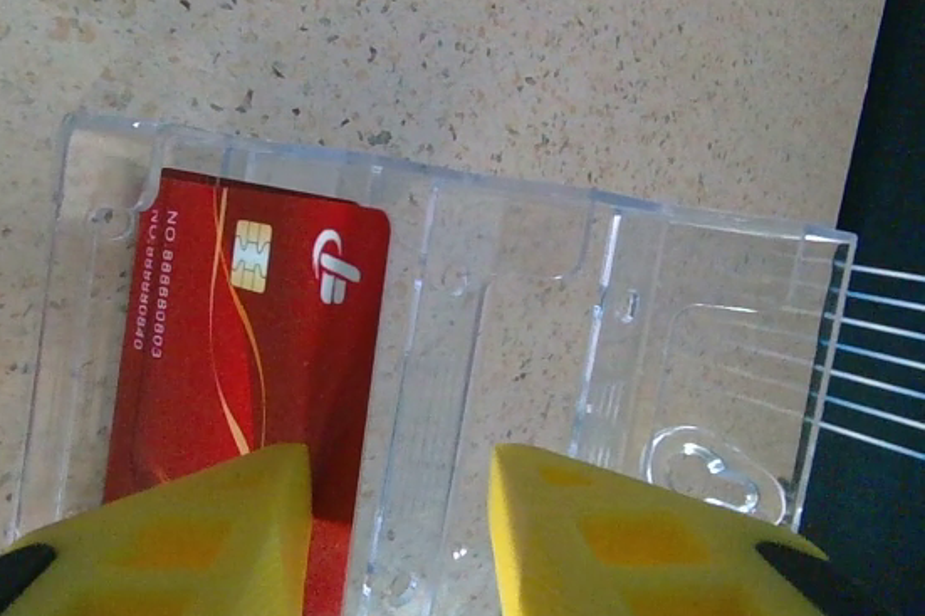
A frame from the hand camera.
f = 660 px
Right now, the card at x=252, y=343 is 0.030 metres from the gripper tips.
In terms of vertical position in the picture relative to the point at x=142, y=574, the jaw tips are further up.
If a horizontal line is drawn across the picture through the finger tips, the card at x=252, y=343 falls above it.
